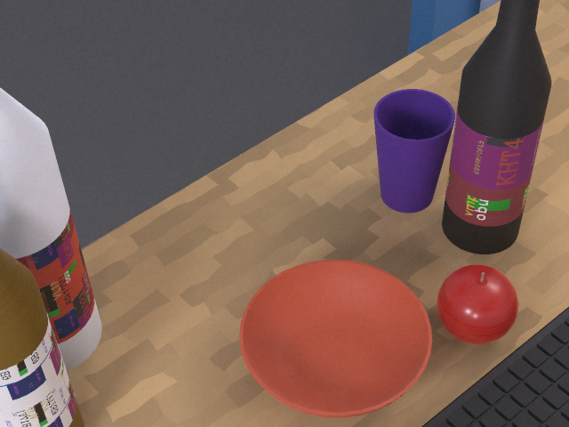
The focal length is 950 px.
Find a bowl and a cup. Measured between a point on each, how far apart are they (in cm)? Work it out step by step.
Bowl: pixel (335, 338), depth ≈ 85.3 cm
Cup: pixel (409, 157), depth ≈ 89.6 cm
Offset across the image ≈ 18.0 cm
Depth offset = 89.6 − 85.3 = 4.3 cm
Distance = √(offset across the image² + depth offset²) = √(18.0² + 4.3²) = 18.5 cm
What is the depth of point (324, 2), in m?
2.732
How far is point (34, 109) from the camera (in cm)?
243.2
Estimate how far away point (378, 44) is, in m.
2.583
